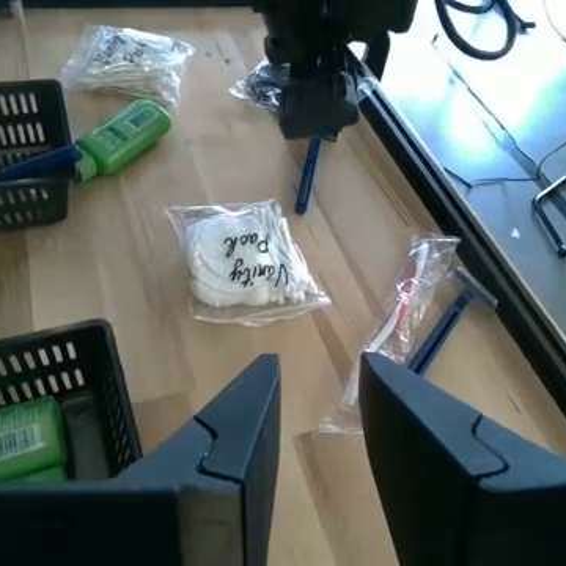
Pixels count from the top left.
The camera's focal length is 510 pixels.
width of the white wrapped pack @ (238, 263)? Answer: 7.9 centimeters.
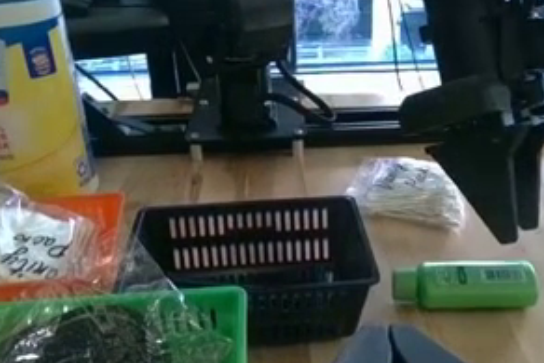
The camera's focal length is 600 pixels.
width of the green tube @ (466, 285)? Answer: 3.3 centimeters.
